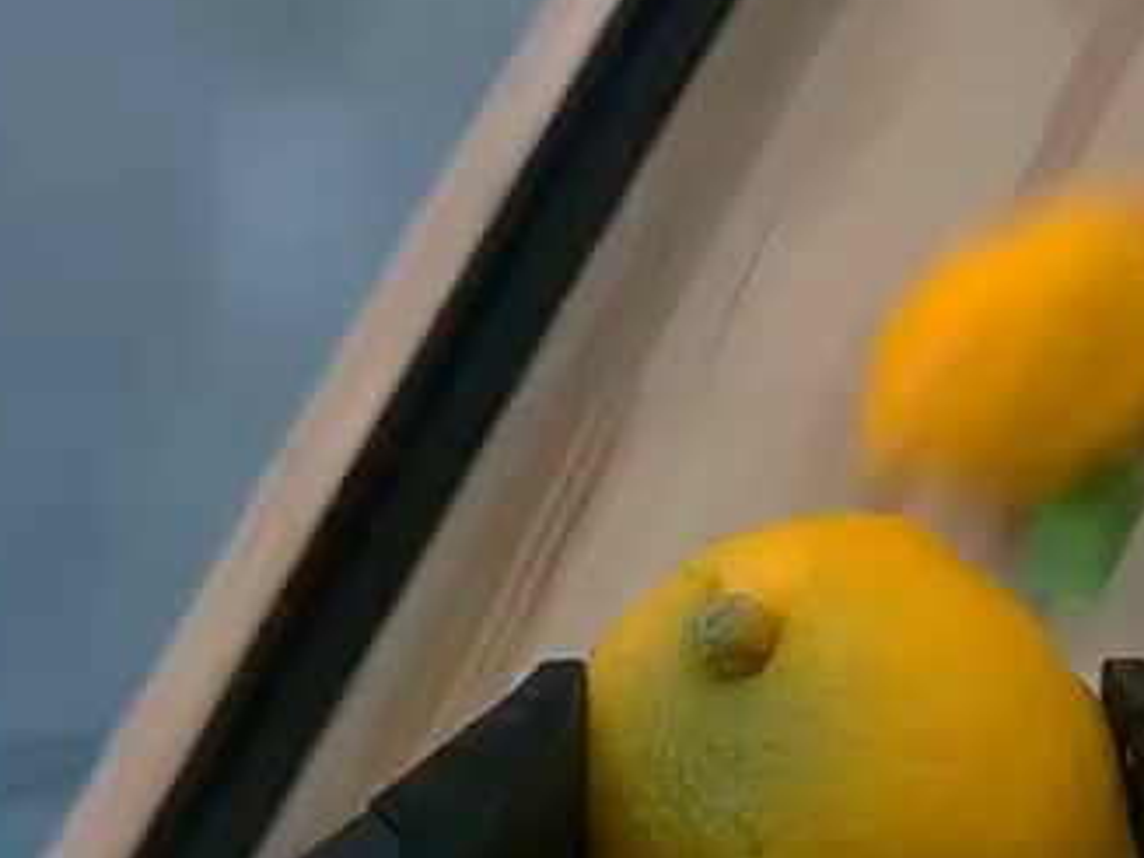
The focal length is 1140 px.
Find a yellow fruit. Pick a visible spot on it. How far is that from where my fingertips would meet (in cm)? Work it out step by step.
Where the fingertips would meet: pixel (847, 726), depth ≈ 11.0 cm
Yellow fruit: pixel (1040, 330), depth ≈ 22.2 cm
Forward = object depth - fingertip depth = 22.2 - 11.0 = 11.2 cm
Right of the fingertips ≈ 4.8 cm
Down from the fingertips ≈ -5.8 cm
Straight-line distance = √(forward² + right² + down²) = √(11.2² + 4.8² + (-5.8)²) = 13.5 cm
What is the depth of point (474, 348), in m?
0.269
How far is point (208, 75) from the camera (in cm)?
126.6
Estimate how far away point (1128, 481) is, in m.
0.255
